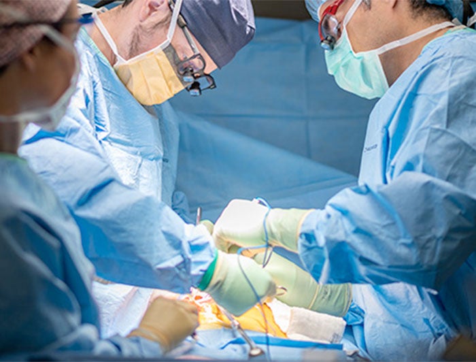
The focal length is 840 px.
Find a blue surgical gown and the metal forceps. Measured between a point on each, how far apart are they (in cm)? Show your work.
Blue surgical gown: pixel (120, 182), depth ≈ 151.6 cm
Metal forceps: pixel (243, 333), depth ≈ 158.2 cm
Gap across the image ≈ 36.0 cm
Depth gap = 158.2 - 151.6 = 6.6 cm
Distance = √(gap across the image² + depth gap²) = √(36.0² + 6.6²) = 36.6 cm
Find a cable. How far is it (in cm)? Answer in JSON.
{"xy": [264, 265], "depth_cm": 167.0}
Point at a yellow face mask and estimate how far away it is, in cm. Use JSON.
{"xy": [151, 78], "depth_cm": 190.0}
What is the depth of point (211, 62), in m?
1.949
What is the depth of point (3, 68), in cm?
125.8
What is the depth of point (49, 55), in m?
1.286
